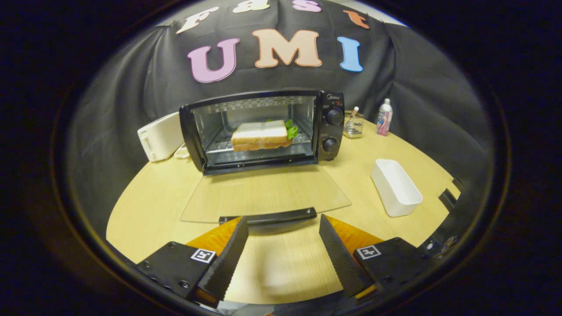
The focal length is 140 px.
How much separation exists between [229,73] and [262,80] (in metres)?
0.186

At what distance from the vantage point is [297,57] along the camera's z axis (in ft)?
1.796

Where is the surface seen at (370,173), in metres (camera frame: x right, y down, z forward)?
(0.227, 0.029, 0.330)

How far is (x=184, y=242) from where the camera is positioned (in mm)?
173

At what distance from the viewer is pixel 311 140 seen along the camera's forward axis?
13.02 inches

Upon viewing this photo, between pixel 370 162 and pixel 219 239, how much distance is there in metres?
0.427

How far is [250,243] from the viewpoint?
191mm

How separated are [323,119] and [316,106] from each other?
3.6 centimetres

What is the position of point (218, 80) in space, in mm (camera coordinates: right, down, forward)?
(-341, -501, 572)

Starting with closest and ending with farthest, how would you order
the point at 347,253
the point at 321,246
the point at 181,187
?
the point at 347,253, the point at 321,246, the point at 181,187

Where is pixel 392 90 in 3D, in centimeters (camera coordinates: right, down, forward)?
(80.8, -62.5, 69.0)

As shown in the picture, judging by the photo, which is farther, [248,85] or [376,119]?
[376,119]

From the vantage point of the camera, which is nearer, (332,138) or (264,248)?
(264,248)

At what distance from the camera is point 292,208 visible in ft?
0.833

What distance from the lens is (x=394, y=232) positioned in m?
0.174

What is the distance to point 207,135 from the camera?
315 millimetres

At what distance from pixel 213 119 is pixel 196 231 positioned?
0.324 meters

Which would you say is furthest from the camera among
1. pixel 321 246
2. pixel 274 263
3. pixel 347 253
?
pixel 321 246

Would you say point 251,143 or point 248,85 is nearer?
point 251,143

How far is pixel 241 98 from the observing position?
0.777 feet

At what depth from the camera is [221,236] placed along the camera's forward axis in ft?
0.316

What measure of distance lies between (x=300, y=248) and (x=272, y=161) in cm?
22.9

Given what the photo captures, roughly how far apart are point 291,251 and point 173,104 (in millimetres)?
950
